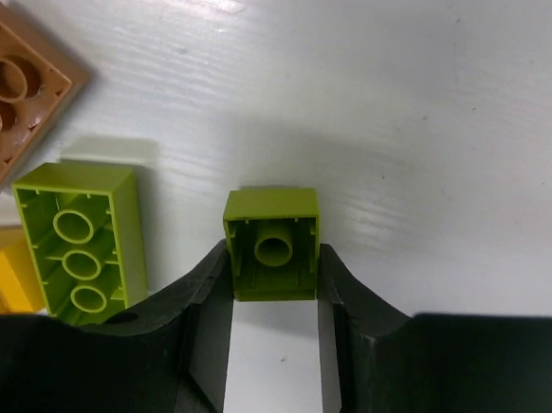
(1) How far off is point (332, 281) from whoever took this picture?
A: 99 mm
B: 210 mm
Solution: A
(2) Work out which of point (551, 8) and point (374, 287) is closer to the camera.
A: point (551, 8)
B: point (374, 287)
Solution: A
(3) Estimate the distance from the camera to point (527, 153).
A: 132 mm
B: 74 mm
Solution: A
(4) Out of point (313, 316) and point (248, 11), which one is the farther away?
A: point (248, 11)
B: point (313, 316)
Solution: B
(5) How far is point (313, 316) away from point (332, 281)?
A: 39 mm
B: 80 mm
Solution: B
(6) depth from camera for point (126, 245)
A: 134 mm
B: 71 mm
C: 480 mm
D: 254 mm
Solution: A
(7) how far apart point (126, 245) and point (527, 153)
A: 288 mm
B: 150 mm
C: 553 mm
Solution: B
(8) How far apart, point to point, are point (374, 287) and point (551, 8)?
A: 76 mm
B: 119 mm
Solution: B
